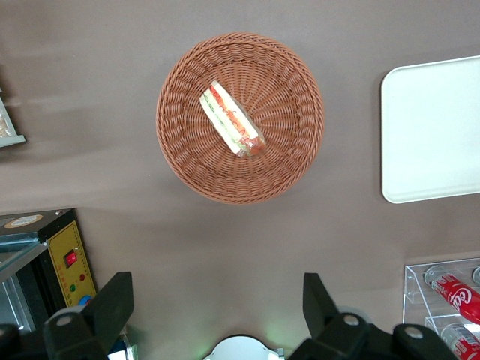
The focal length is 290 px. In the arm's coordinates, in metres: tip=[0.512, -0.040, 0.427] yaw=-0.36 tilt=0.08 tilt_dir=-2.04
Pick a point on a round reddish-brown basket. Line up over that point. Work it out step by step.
Round reddish-brown basket: at (256, 67)
Going straight down, the gripper lands at: (236, 159)
Gap right in the image: about 0.037 m
Gap up in the image: about 0.165 m
Image right, in the arm's axes = (cos(yaw), sin(yaw)) = (cos(-0.36), sin(-0.36)) = (0.936, -0.352)
Image up, in the arm's axes = (-sin(yaw), cos(yaw)) = (0.352, 0.936)
Move = gap right * image right + gap up * image up = 0.037 * (0.936, -0.352) + 0.165 * (0.352, 0.936) = (0.093, 0.141) m
Target = tip + move = (0.512, -0.040) + (0.093, 0.141) = (0.605, 0.101) m
Length of the move = sqrt(0.093^2 + 0.141^2) = 0.169 m
Lined up before moving (within 0.02 m)? 0.169 >= 0.02, so no
